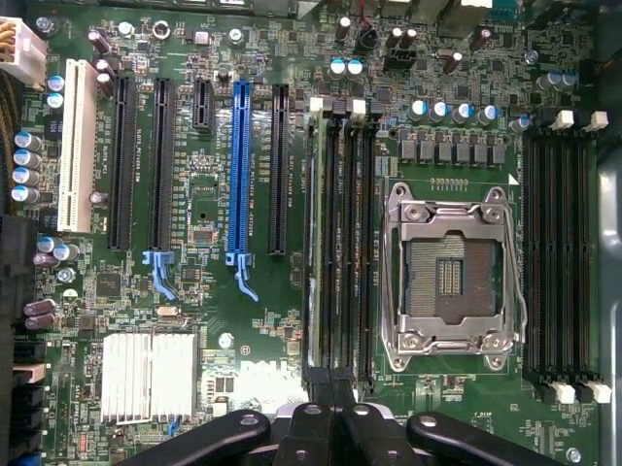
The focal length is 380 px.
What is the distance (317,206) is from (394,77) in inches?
3.66

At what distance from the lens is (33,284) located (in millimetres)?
194

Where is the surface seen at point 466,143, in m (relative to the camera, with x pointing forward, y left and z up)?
(0.217, -0.089, 0.054)

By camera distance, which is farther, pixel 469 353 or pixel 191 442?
pixel 469 353

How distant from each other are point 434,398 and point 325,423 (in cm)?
14.2

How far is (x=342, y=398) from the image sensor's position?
11.6 centimetres

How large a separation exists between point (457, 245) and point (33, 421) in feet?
0.777

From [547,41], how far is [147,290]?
271 mm

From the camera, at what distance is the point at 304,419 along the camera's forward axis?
0.306ft

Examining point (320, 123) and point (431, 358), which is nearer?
point (320, 123)

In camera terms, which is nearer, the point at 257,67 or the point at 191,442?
the point at 191,442

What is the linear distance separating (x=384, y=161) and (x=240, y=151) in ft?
0.259

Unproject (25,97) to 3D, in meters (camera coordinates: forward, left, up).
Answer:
(0.200, 0.150, 0.074)

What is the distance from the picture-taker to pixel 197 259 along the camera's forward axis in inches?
8.02

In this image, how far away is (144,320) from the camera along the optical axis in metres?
0.200

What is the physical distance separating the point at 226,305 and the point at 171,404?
0.181 feet

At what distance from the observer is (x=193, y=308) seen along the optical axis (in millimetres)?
202

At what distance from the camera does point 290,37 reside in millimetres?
213

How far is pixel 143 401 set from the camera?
18.9 cm

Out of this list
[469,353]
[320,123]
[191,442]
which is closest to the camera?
[191,442]

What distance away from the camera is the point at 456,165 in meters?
0.217

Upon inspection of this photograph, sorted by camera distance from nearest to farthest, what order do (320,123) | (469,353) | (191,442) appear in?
(191,442)
(320,123)
(469,353)

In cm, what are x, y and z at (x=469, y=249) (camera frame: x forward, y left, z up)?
(21.2, -8.9, -0.6)
